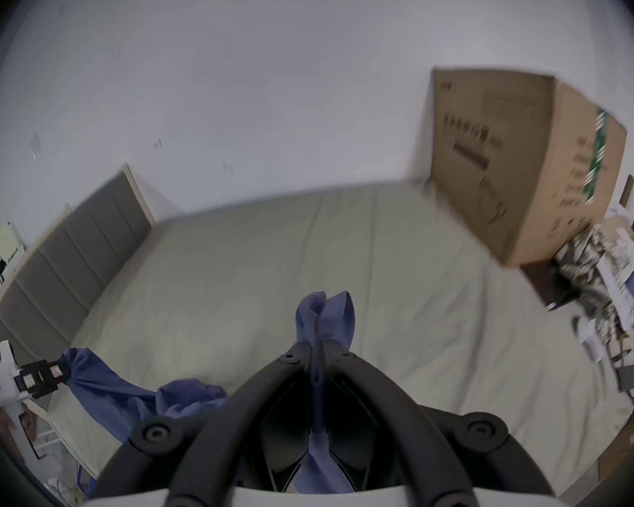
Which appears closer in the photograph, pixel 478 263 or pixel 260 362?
pixel 260 362

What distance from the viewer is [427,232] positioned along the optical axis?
2.228 feet

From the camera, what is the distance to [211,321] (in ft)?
1.72

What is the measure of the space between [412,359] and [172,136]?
1215 mm

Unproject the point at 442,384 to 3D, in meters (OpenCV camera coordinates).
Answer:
(0.234, 0.250, 0.328)

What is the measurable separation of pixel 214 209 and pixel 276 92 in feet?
2.12

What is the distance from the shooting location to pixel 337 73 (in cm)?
66.2

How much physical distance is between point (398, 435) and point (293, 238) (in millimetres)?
724

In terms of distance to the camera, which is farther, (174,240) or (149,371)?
(174,240)

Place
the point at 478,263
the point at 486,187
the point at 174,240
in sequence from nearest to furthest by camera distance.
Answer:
the point at 486,187 < the point at 478,263 < the point at 174,240

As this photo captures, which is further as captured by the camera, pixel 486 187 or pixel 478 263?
pixel 478 263

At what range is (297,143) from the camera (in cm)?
85.6

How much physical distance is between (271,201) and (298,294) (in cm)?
60.5

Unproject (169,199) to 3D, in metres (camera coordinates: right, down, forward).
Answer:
(-0.802, -0.284, 1.008)

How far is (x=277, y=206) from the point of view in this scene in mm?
966

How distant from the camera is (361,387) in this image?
67 millimetres

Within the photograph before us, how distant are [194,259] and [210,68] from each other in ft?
2.54

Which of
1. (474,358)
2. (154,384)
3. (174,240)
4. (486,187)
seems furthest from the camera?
(174,240)

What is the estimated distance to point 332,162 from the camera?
35.84 inches

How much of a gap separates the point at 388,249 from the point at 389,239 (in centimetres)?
4.7

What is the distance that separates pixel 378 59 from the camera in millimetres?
609

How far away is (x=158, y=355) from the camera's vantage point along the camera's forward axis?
0.45m

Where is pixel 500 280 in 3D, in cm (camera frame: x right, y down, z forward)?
(50.9, 8.0, 47.5)
